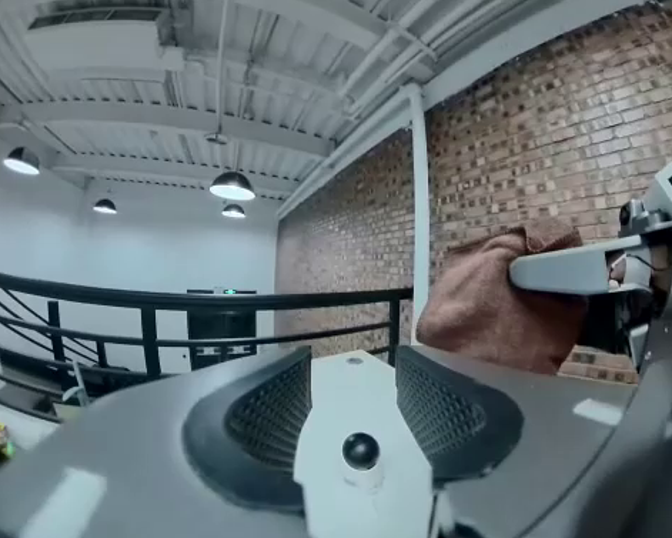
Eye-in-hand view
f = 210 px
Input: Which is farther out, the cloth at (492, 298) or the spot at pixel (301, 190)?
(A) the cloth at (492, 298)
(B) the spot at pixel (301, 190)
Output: B
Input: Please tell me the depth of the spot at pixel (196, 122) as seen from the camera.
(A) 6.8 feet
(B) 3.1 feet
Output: A
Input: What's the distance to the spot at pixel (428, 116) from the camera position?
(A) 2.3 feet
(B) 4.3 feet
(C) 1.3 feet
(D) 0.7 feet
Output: B
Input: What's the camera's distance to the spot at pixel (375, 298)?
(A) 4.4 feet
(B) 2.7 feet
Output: A
